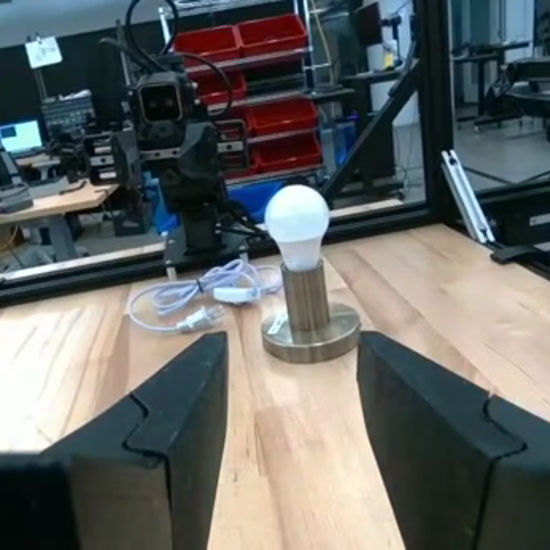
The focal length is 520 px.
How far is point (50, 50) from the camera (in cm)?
443.8
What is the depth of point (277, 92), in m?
4.53
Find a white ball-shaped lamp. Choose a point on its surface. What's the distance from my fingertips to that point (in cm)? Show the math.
Where the fingertips would meet: at (296, 359), depth ≈ 11.0 cm
White ball-shaped lamp: at (296, 209), depth ≈ 45.6 cm
Forward = object depth − fingertip depth = 45.6 − 11.0 = 34.6 cm
Right of the fingertips ≈ 3.2 cm
Down from the fingertips ≈ -7.2 cm
Total distance = √(forward² + right² + down²) = √(34.6² + 3.2² + (-7.2)²) = 35.5 cm
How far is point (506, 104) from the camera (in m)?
0.88
